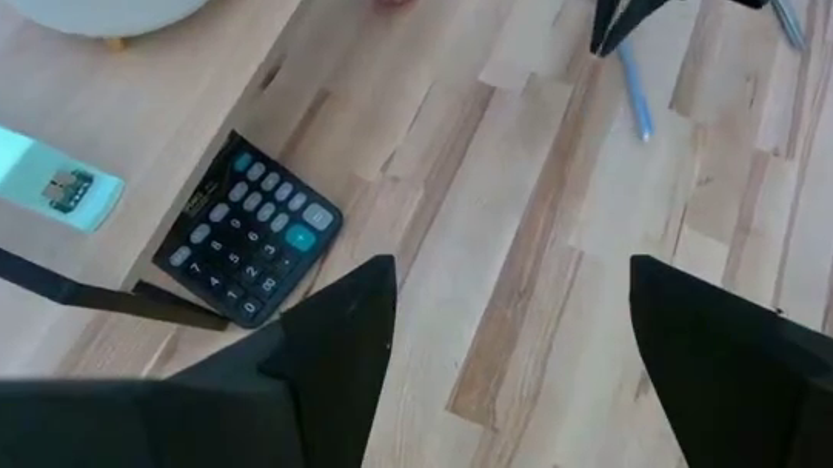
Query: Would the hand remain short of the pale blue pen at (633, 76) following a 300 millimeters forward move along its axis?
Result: Yep
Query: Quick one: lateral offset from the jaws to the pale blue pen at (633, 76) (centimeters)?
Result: right: 15.1
